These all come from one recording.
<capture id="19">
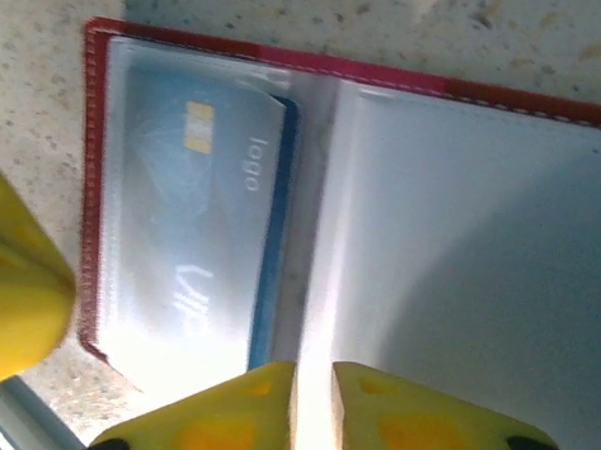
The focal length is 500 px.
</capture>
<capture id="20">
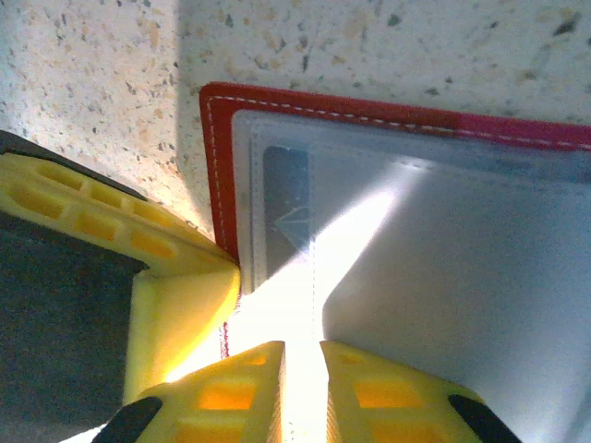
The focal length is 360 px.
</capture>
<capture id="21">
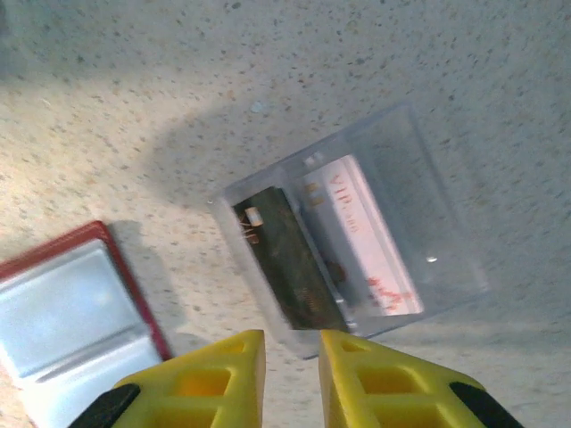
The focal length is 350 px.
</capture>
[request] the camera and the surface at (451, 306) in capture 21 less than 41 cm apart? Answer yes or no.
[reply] yes
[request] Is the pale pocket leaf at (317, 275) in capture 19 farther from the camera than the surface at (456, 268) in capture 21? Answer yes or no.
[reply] no
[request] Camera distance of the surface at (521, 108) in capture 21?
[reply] 22 cm
